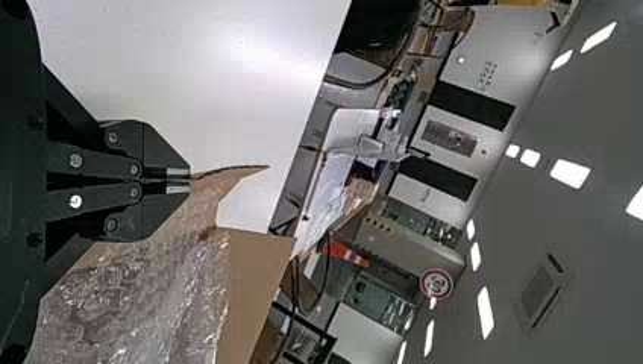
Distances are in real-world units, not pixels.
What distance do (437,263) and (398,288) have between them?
2.788 m

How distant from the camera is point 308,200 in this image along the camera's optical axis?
3.736ft

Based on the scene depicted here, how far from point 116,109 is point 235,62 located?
14.1cm

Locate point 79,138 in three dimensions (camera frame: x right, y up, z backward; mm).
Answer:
(-91, 16, -122)

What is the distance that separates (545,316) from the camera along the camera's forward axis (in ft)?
11.239

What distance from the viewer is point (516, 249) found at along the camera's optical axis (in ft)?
16.688

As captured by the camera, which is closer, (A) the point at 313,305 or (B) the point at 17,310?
(B) the point at 17,310

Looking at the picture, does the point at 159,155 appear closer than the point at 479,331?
Yes

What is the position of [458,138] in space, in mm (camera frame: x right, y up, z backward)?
(3871, 1191, -9261)

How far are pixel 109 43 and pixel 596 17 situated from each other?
9.132m

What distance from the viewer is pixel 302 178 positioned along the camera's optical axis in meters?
3.367

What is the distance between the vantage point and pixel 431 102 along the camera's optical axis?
364.89 inches

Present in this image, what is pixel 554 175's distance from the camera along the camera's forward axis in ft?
16.117

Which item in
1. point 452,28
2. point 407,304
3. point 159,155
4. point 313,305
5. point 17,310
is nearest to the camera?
point 17,310

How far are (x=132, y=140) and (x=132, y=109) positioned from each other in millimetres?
155

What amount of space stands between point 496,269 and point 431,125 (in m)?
5.006

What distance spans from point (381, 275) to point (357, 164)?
972.5 centimetres

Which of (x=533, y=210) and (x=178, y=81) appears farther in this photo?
(x=533, y=210)

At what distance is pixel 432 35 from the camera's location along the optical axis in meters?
4.303

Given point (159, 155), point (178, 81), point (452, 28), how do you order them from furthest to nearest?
point (452, 28) → point (178, 81) → point (159, 155)

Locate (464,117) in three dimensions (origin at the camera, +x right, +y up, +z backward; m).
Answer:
(3.963, 1.758, -9.071)

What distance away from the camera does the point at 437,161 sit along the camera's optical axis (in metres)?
9.560

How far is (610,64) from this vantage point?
4.907m
